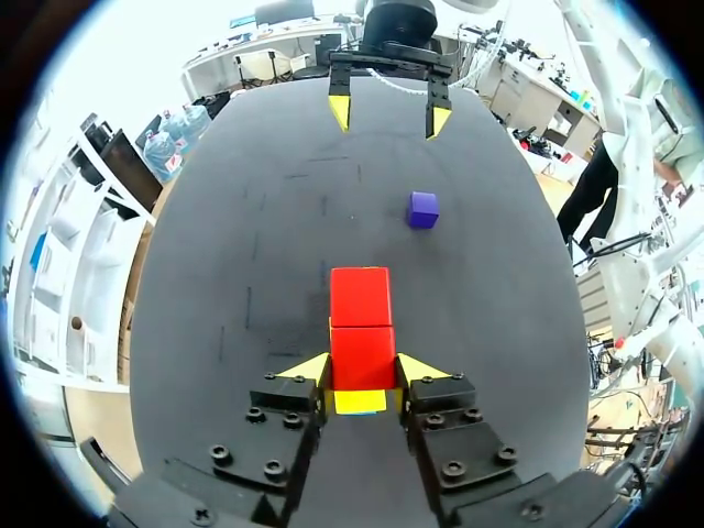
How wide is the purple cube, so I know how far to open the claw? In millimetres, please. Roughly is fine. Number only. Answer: 34
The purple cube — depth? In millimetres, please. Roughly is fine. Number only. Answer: 245
